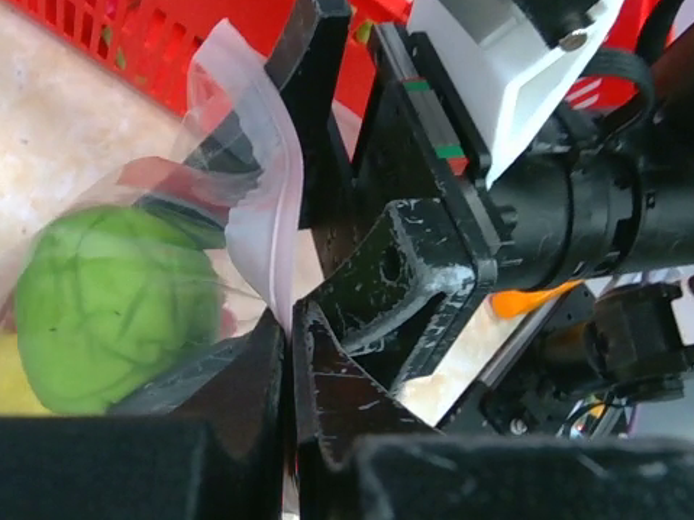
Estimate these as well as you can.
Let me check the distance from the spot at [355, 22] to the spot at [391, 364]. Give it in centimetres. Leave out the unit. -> 22.3
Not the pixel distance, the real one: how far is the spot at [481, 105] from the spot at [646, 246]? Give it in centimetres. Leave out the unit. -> 8.2
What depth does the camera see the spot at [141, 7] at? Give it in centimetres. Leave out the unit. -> 38.8
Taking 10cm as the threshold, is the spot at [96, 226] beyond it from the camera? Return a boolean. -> true
